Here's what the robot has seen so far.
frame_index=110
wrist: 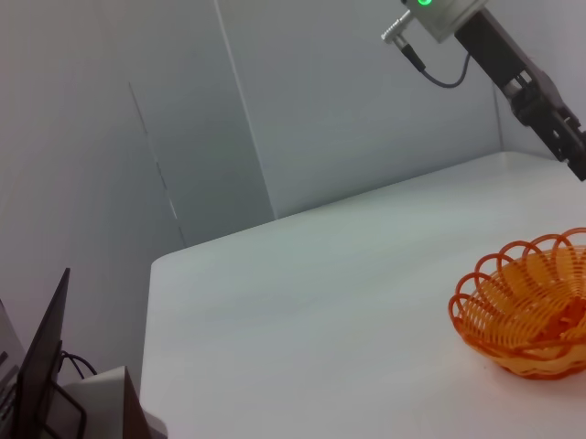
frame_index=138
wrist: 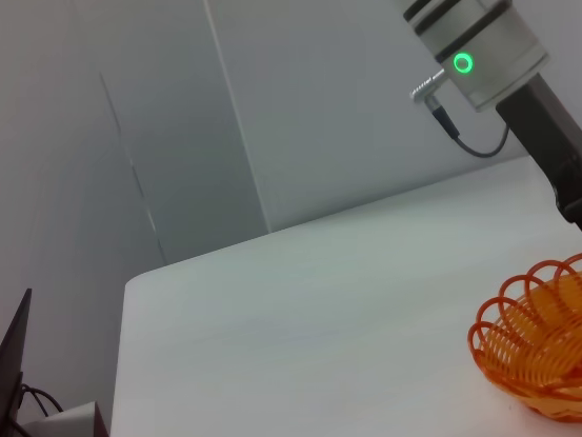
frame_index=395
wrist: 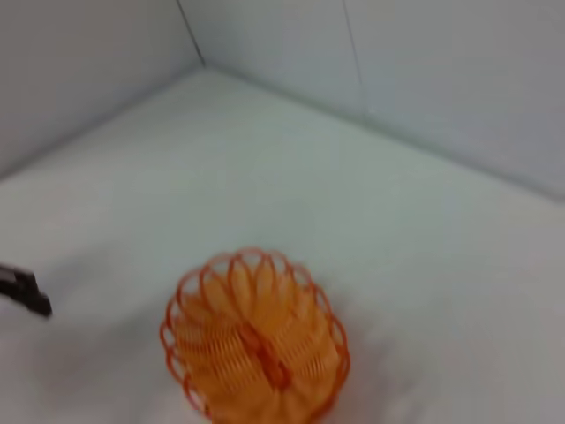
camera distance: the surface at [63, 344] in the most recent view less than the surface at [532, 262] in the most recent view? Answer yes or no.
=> No
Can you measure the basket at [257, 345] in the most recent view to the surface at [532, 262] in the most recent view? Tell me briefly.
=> 225mm or so.
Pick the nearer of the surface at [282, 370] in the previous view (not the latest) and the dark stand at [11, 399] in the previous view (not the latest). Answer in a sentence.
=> The nearer one is the surface at [282, 370] in the previous view (not the latest).
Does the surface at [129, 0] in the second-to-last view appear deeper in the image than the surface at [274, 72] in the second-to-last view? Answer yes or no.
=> Yes
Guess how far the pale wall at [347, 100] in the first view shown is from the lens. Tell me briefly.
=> Estimated at 855mm.
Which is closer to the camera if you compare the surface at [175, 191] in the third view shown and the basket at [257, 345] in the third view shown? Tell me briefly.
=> Closer: the basket at [257, 345] in the third view shown
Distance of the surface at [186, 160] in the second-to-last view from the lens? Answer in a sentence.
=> That's 1169mm.
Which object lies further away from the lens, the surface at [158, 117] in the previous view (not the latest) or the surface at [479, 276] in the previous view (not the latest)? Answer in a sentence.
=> That would be the surface at [158, 117] in the previous view (not the latest).
